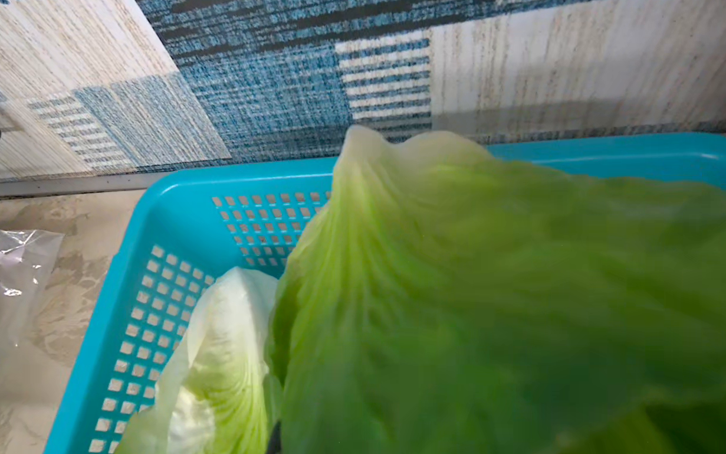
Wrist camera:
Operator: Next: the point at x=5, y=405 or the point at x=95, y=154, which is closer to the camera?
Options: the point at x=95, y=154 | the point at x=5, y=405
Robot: the point at x=5, y=405
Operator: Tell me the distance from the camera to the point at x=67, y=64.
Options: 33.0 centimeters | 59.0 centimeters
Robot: 33.0 centimeters
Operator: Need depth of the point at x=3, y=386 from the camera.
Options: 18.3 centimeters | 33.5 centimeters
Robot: 33.5 centimeters
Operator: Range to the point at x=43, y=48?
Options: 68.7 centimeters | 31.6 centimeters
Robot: 31.6 centimeters
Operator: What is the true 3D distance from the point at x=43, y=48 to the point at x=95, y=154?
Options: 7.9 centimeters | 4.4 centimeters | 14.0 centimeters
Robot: 14.0 centimeters
